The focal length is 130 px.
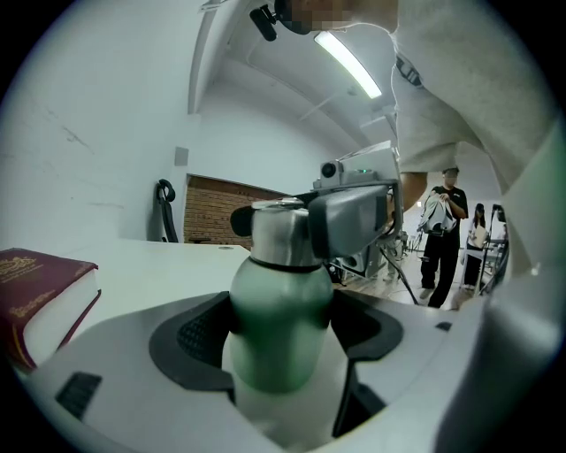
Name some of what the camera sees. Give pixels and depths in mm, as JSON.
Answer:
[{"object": "lid", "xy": [279, 231], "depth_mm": 81}]

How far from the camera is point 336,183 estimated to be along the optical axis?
0.465 feet

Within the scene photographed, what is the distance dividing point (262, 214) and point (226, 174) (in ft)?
6.363

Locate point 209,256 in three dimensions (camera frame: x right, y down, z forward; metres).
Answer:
(-0.258, 0.105, 0.431)

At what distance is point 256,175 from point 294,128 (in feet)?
4.448

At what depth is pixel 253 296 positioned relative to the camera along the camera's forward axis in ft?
0.238

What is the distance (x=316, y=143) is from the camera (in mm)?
2639

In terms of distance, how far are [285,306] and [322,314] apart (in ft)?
0.099

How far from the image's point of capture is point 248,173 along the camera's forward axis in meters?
1.877

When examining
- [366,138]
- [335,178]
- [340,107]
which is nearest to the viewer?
[335,178]

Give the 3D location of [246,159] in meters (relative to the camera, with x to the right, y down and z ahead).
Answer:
(-0.540, -0.996, 1.837)

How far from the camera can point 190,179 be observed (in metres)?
1.550

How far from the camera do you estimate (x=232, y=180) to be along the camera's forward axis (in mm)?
1759

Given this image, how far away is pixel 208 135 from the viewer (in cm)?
149.1

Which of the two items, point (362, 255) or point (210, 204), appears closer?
point (362, 255)

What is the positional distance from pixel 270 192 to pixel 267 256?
7.360 ft

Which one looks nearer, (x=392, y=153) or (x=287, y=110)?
(x=392, y=153)

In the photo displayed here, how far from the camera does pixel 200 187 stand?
1.638 metres
